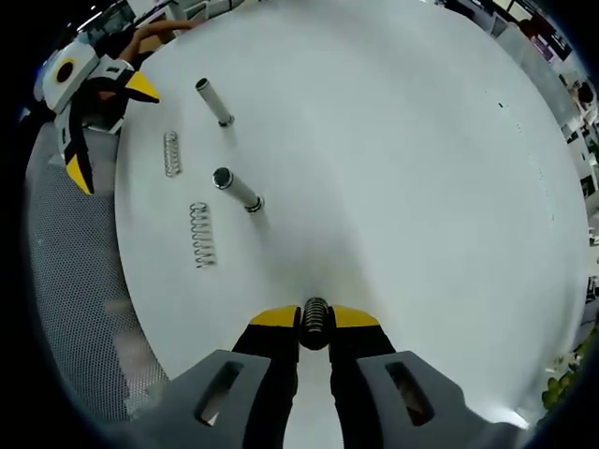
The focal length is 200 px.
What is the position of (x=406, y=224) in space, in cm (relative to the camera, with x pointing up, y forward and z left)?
(-0.2, 14.2, -7.7)

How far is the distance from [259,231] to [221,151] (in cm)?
8.3

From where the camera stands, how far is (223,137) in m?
0.16

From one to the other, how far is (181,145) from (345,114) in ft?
0.55

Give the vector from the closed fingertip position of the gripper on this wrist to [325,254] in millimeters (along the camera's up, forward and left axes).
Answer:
(38, 16, -9)

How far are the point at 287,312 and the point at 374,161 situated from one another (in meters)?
0.13

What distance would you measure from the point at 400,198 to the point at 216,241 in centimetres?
15.0

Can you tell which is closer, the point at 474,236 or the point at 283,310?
the point at 283,310

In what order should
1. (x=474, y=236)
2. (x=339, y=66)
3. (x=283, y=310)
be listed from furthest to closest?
(x=339, y=66) → (x=474, y=236) → (x=283, y=310)

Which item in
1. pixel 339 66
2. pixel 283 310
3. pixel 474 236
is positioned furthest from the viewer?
pixel 339 66

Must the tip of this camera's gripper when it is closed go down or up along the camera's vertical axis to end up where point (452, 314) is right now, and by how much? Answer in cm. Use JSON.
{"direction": "down", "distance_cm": 2.1}

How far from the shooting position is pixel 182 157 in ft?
0.53

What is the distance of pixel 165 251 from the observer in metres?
0.15

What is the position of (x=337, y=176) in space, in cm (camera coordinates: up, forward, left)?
(3.5, 15.0, -2.3)

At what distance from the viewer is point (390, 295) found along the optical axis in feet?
0.44

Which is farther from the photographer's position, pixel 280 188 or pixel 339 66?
pixel 339 66

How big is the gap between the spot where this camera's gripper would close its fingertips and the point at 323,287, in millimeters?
20

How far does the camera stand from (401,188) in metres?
0.15

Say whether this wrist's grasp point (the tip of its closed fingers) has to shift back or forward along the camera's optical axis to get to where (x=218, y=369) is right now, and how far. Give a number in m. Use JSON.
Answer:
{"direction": "back", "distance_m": 0.077}

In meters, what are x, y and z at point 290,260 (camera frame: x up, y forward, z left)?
(-0.028, 0.142, 0.012)

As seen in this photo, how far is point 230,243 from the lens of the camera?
5.76 inches

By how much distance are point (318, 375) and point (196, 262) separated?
0.14m

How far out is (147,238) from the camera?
0.496 ft

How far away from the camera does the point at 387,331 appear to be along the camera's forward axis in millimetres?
129

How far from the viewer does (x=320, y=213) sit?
0.480 feet

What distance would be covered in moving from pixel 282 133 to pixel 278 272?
0.12m

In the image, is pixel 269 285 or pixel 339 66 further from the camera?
pixel 339 66
